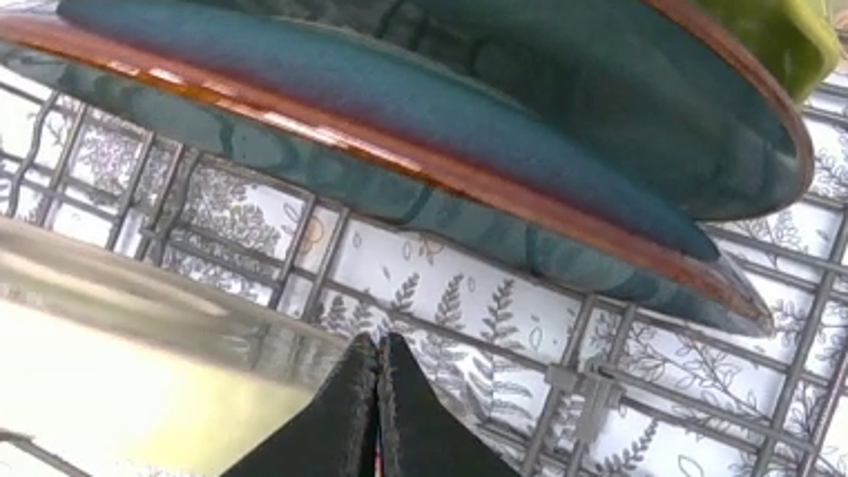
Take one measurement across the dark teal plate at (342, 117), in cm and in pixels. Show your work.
True size: about 14.1 cm
Opposite edges: (55, 4), (744, 276)
Size in pixels = sqrt((744 - 55)^2 + (276 - 4)^2) = 741 px
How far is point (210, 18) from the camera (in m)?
0.15
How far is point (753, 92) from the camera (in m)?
0.16
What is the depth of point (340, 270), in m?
0.35
